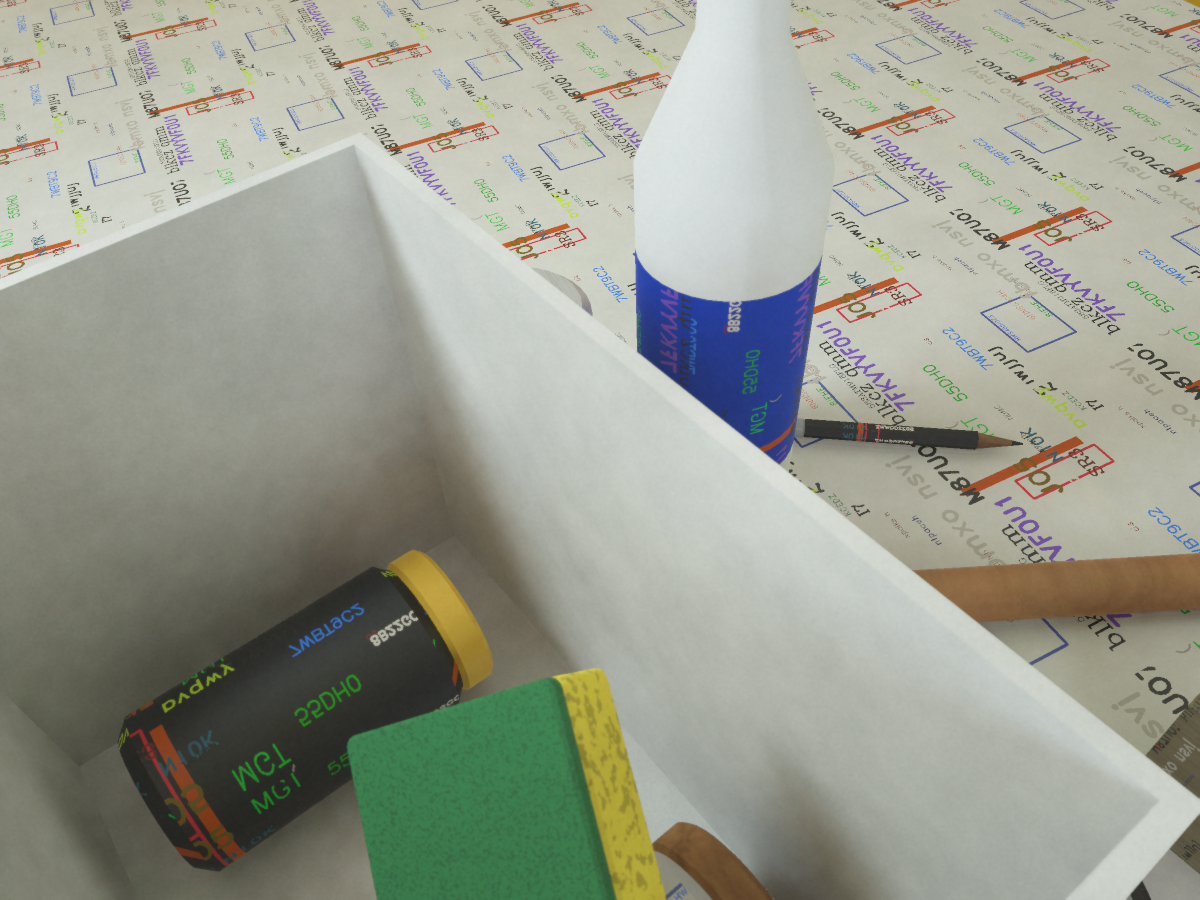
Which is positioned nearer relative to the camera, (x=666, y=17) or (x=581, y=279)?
(x=581, y=279)

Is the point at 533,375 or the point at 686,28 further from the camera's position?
the point at 686,28

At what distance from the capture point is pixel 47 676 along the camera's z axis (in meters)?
0.375

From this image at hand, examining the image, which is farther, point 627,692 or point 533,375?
point 627,692

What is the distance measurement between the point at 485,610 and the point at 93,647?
16.3cm

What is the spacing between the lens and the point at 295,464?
0.393 m

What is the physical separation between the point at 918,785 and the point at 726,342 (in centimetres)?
19.8

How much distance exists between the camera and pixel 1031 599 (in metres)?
0.428

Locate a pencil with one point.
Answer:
(898,434)

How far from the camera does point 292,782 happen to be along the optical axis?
0.357 metres

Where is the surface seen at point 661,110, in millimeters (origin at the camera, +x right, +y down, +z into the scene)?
(22, -122, 352)

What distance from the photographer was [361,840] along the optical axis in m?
0.388

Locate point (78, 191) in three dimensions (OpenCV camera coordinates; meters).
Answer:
(-0.385, -0.191, 0.720)

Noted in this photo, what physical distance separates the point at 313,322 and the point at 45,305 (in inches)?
3.54

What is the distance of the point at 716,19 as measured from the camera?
0.318 m

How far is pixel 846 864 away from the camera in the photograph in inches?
11.60

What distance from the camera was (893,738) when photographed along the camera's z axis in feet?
0.766

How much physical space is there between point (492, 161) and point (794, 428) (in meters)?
0.375
